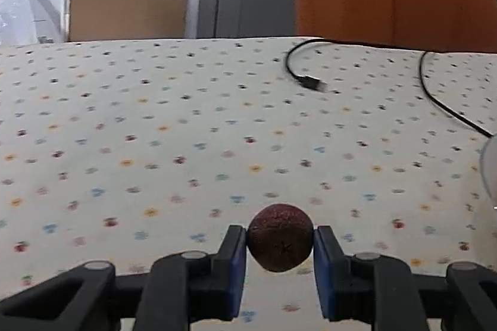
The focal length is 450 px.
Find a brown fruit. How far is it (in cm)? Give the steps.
Pixel: (281, 229)
Edge pixels: (280, 203), (280, 271)
Size in pixels = 271 - 203 = 68 px
True size ≈ 2.3 cm
Depth = focal length * true size / size in pixels = 450 * 2.3 / 68 = 15.2 cm
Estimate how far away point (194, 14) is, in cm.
166.0
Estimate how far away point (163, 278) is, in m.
0.090
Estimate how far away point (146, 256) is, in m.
0.228
